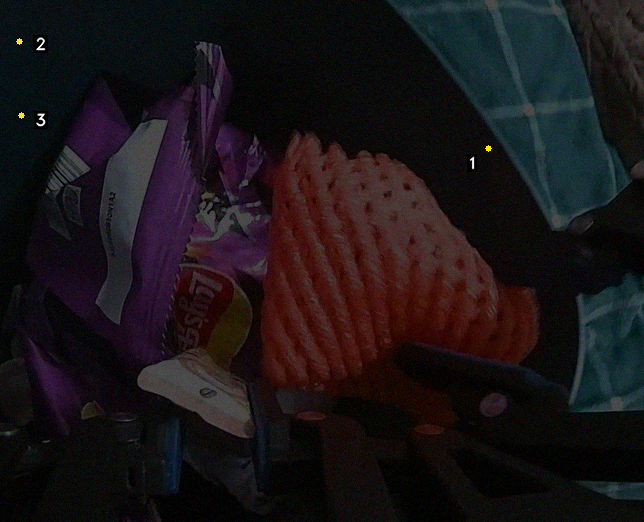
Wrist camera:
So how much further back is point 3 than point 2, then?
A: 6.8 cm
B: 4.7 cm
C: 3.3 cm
C
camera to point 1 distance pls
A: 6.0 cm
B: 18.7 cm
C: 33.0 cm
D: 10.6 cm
B
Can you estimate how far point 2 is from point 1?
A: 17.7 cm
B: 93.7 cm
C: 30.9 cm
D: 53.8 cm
A
